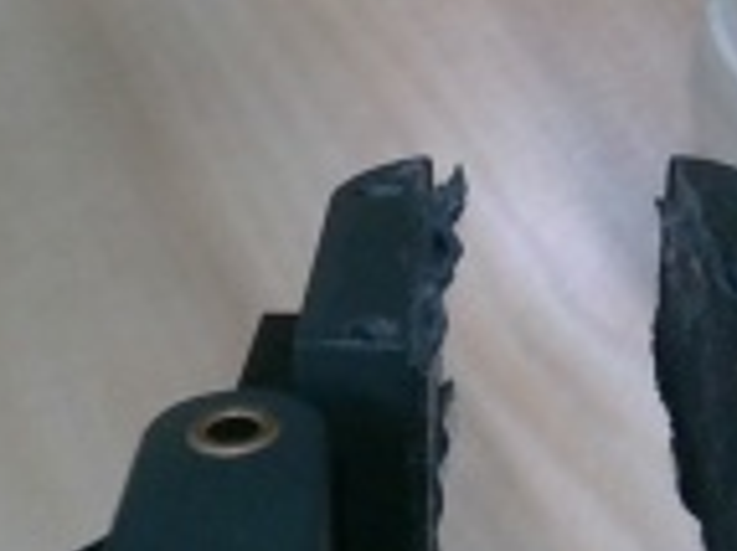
<question>how far away is the point at (x=554, y=74) from the camera in this shot
Tell me briefly.</question>
<answer>Estimated at 0.203 metres.</answer>
<question>how far the point at (x=74, y=290) from the point at (x=579, y=527)
Tell me briefly.</question>
<answer>Roughly 0.096 metres in a straight line.</answer>
<question>Which one is closer up, the point at (x=74, y=290) or the point at (x=682, y=548)? Tell me briefly.</question>
<answer>The point at (x=682, y=548) is nearer the lens.</answer>
<question>Please compute the straight-line distance between the point at (x=682, y=548) and the point at (x=18, y=321). Tell me briefly.</question>
<answer>roughly 0.117 metres</answer>
<question>Need depth of the point at (x=291, y=7) from the camera. Tell me briefly.</question>
<answer>The point at (x=291, y=7) sits about 0.224 metres away.</answer>
